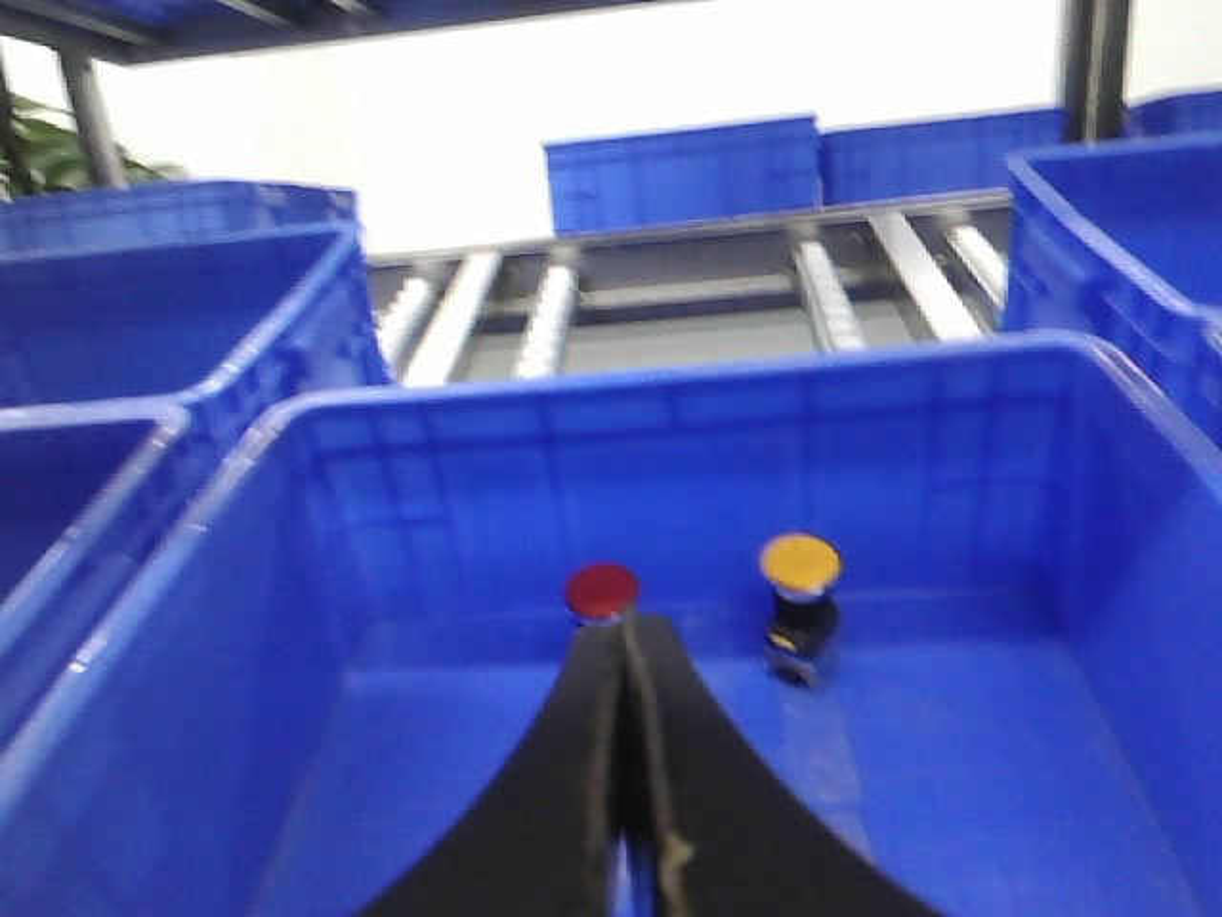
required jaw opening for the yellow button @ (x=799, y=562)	0.04 m.
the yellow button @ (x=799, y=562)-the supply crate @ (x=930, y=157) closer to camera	The yellow button.
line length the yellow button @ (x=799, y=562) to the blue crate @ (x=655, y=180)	1.17 m.
